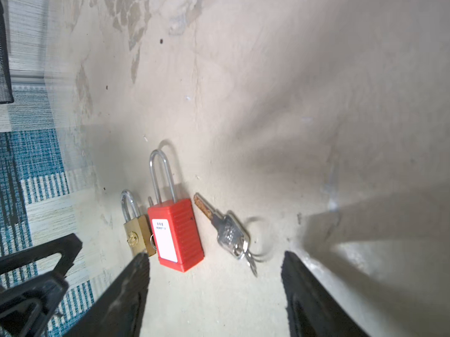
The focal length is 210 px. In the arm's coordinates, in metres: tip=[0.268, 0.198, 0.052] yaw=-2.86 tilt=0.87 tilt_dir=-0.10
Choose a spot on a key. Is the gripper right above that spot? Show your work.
Key: pixel (232, 236)
Going straight down, the gripper lands at: (261, 234)
Error right in the picture ≈ -0.022 m
Error up in the picture ≈ -0.010 m
Picture right, in the arm's axes = (cos(yaw), sin(yaw)) = (cos(-2.86), sin(-2.86)) = (-0.961, -0.278)
Picture up, in the arm's axes = (-sin(yaw), cos(yaw)) = (0.278, -0.961)
Move = error right × picture right + error up × picture up = -0.022 × (-0.961, -0.278) + (-0.010) × (0.278, -0.961) = (0.018, 0.016) m
Target = tip + move = (0.268, 0.198) + (0.018, 0.016) = (0.286, 0.214) m
Distance to move = √(0.018² + 0.016²) = 0.024 m
Lined up (within 0.02 m)? 0.024 ≥ 0.02, so no
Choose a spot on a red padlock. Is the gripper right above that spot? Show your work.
Red padlock: pixel (180, 253)
Going straight down, the gripper lands at: (261, 234)
Error right in the picture ≈ -0.054 m
Error up in the picture ≈ -0.029 m
Picture right, in the arm's axes = (cos(yaw), sin(yaw)) = (cos(-2.86), sin(-2.86)) = (-0.961, -0.278)
Picture up, in the arm's axes = (-sin(yaw), cos(yaw)) = (0.278, -0.961)
Move = error right × picture right + error up × picture up = -0.054 × (-0.961, -0.278) + (-0.029) × (0.278, -0.961) = (0.044, 0.043) m
Target = tip + move = (0.268, 0.198) + (0.044, 0.043) = (0.312, 0.241) m
Distance to move = √(0.044² + 0.043²) = 0.062 m
Lined up (within 0.02 m)? 0.062 ≥ 0.02, so no
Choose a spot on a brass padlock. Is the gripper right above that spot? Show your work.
Brass padlock: pixel (136, 225)
Going straight down, the gripper lands at: (261, 234)
Error right in the picture ≈ -0.143 m
Error up in the picture ≈ -0.048 m (measured in the arm's xy plane; from this camera angle, the point appears above the landing spot)
Picture right, in the arm's axes = (cos(yaw), sin(yaw)) = (cos(-2.86), sin(-2.86)) = (-0.961, -0.278)
Picture up, in the arm's axes = (-sin(yaw), cos(yaw)) = (0.278, -0.961)
Move = error right × picture right + error up × picture up = -0.143 × (-0.961, -0.278) + (-0.048) × (0.278, -0.961) = (0.124, 0.086) m
Target = tip + move = (0.268, 0.198) + (0.124, 0.086) = (0.392, 0.284) m
Distance to move = √(0.124² + 0.086²) = 0.151 m
Lined up (within 0.02 m)? 0.151 ≥ 0.02, so no
